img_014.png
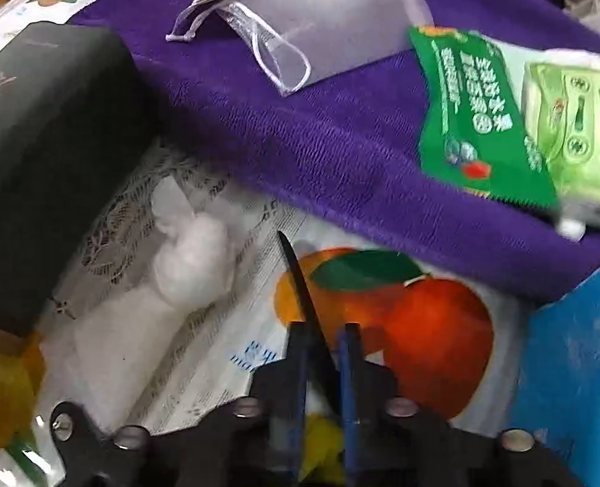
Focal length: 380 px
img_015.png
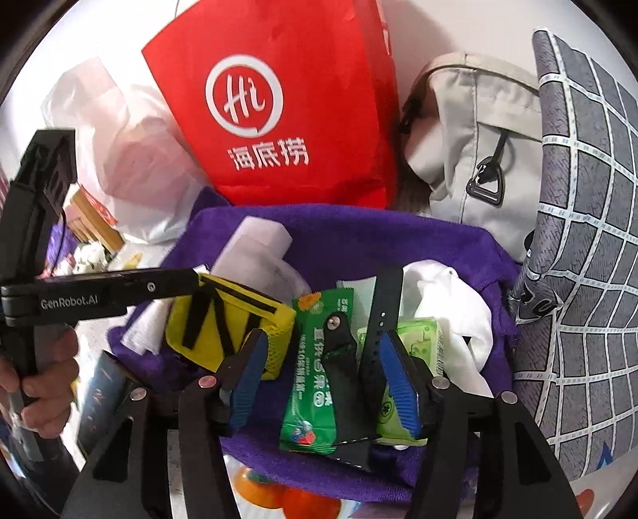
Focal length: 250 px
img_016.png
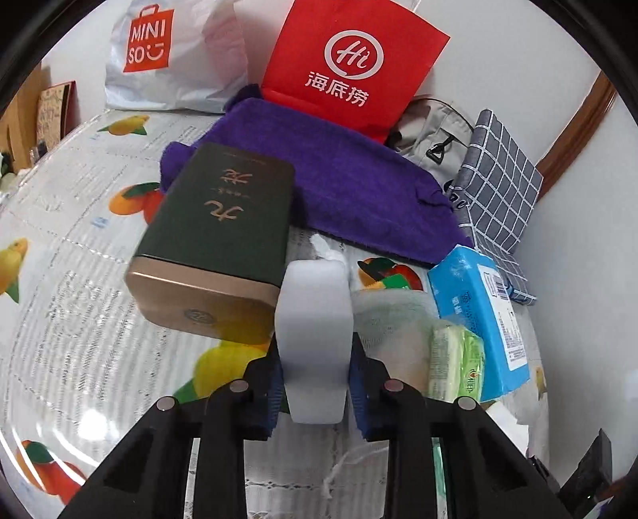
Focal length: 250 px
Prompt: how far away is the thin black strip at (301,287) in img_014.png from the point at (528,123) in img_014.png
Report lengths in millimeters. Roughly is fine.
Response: 119 mm

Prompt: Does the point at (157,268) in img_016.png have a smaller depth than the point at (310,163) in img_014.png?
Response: Yes

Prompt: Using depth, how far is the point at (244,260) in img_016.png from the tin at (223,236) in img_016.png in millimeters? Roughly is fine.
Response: 17 mm

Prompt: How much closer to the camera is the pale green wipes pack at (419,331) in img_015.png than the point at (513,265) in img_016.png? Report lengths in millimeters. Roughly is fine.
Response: 260 mm

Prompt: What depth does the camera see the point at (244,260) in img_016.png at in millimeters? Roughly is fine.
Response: 110 mm

